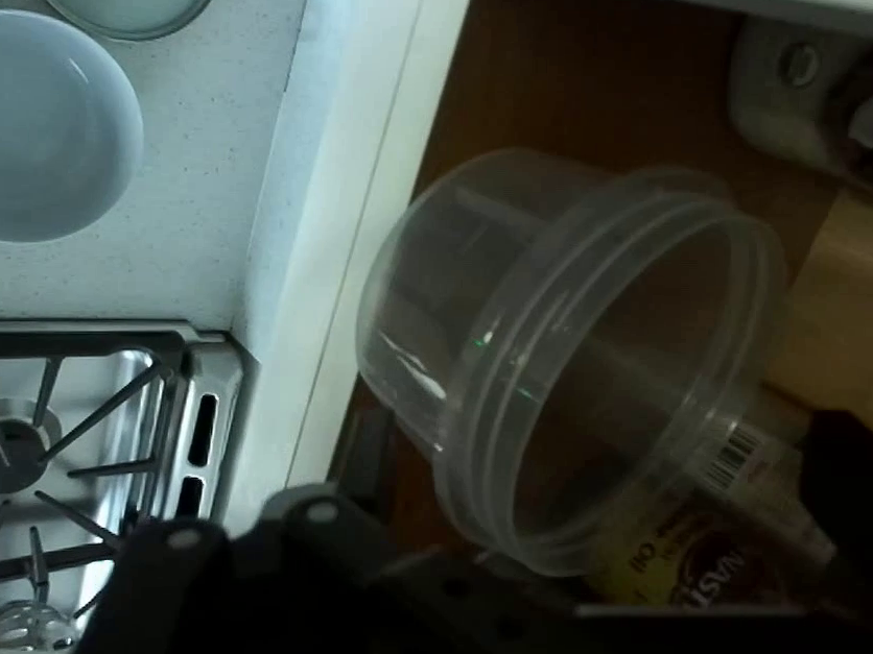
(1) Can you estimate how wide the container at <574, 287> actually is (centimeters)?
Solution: My estimate is 10.6 cm.
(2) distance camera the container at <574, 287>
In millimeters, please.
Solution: That's 178 mm.
